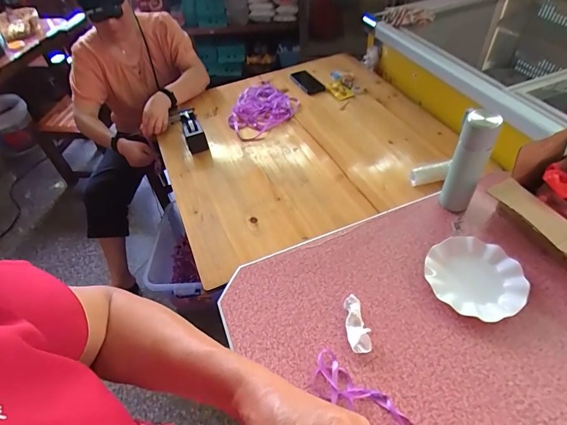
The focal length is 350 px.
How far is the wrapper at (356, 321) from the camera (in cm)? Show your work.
Edge pixels: (351, 294), (362, 353)
True span ≈ 11.6 cm
Span in pixels = √((362 − 351)² + (353 − 294)²) = 60 px
Distance from the camera = focal length × true span ÷ span in pixels = 350 × 11.6 ÷ 60 = 67.7 cm
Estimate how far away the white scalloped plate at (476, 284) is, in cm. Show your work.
Edge pixels: (425, 279), (526, 279)
True span ≈ 20.3 cm
Span in pixels = 526 − 425 = 101 px
Distance from the camera = focal length × true span ÷ span in pixels = 350 × 20.3 ÷ 101 = 70.3 cm
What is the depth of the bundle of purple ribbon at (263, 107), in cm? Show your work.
Edge pixels: (236, 135), (296, 99)
True span ≈ 24.5 cm
Span in pixels = √((296 − 236)² + (135 − 99)²) = 70 px
Distance from the camera = focal length × true span ÷ span in pixels = 350 × 24.5 ÷ 70 = 122.5 cm
